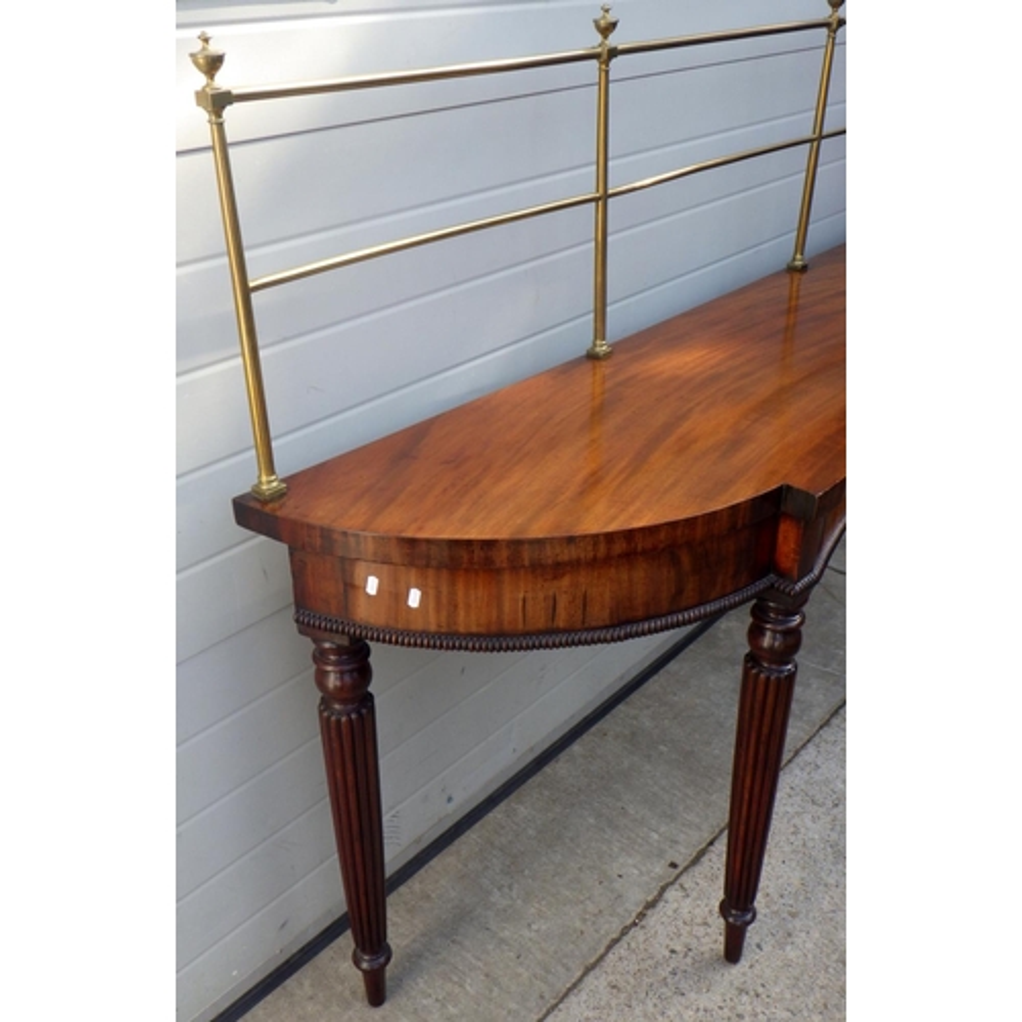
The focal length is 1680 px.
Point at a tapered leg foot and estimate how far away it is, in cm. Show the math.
Position in the image: (354, 800)
Endpoints: (334, 636), (375, 1004)
Apparent size = sqrt((375 - 334)^2 + (1004 - 636)^2) = 370 px
Real size ≈ 68.0 cm
Distance = focal length * real size / apparent size = 1680 * 68.0 / 370 = 308.8 cm
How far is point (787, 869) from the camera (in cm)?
382.9
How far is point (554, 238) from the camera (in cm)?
360.2
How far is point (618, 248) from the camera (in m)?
3.819
